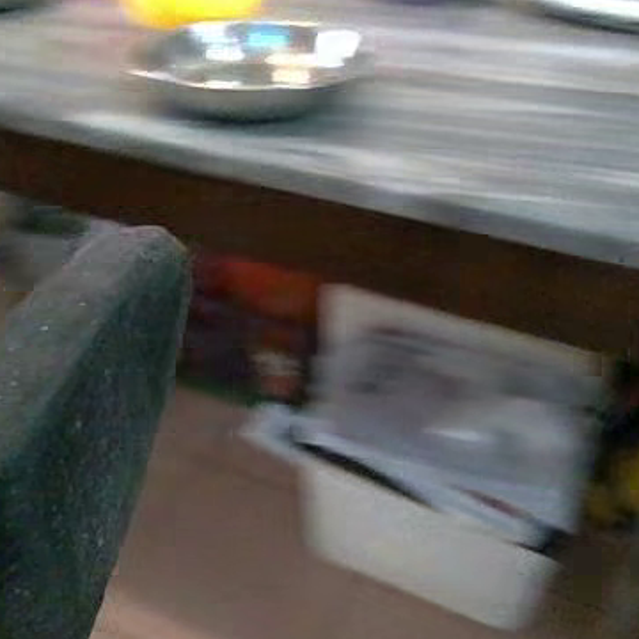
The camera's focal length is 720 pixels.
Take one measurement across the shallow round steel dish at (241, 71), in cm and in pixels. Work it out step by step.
Physical span ≈ 14.7 cm
Edges: (132, 71), (364, 71)
Apparent span = 364 - 132 = 232 px
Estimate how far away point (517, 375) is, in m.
0.91
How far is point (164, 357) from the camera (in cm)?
9.2
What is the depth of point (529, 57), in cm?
58.7
